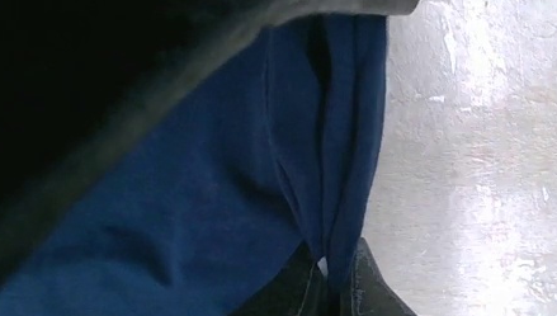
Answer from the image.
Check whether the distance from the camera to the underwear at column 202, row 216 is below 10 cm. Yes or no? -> No
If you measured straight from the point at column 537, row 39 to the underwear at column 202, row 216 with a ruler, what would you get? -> 13.0 cm
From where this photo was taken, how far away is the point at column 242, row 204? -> 18.5 cm
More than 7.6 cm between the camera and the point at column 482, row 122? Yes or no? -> Yes
